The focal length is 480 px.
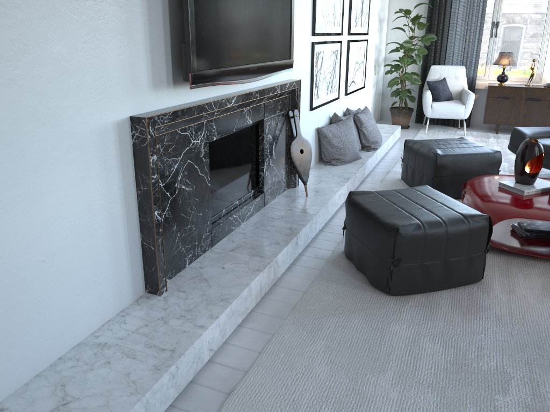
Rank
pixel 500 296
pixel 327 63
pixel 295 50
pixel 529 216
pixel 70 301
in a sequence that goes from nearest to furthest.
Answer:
pixel 70 301 → pixel 500 296 → pixel 529 216 → pixel 295 50 → pixel 327 63

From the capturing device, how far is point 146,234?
6.43 feet

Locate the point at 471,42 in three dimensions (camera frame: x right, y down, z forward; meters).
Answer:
(2.56, -1.89, 6.21)

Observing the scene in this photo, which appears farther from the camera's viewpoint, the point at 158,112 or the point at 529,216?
the point at 529,216

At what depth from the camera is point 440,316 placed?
2.16m

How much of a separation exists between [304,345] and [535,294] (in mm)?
1221

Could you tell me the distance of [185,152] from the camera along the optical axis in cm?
214

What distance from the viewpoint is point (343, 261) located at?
267 centimetres

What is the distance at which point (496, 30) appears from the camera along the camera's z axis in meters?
6.09

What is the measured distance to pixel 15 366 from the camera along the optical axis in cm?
148

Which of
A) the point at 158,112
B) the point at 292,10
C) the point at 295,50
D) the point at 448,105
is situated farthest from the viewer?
the point at 448,105

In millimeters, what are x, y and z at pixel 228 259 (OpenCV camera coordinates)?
(-230, 362, 2356)

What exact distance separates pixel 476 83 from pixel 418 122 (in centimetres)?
90

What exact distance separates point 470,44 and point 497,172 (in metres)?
3.19

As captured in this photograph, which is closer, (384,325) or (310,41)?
(384,325)

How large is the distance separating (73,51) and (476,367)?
1.85m

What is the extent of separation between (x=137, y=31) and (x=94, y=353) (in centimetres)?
119

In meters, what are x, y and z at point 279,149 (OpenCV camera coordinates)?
(0.03, -0.25, 3.19)

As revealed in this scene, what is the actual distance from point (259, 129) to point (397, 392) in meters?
1.72

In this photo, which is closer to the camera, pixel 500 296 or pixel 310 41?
pixel 500 296

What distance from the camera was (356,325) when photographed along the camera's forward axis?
2085mm

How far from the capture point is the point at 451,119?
650cm

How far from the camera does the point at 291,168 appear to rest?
3.40m
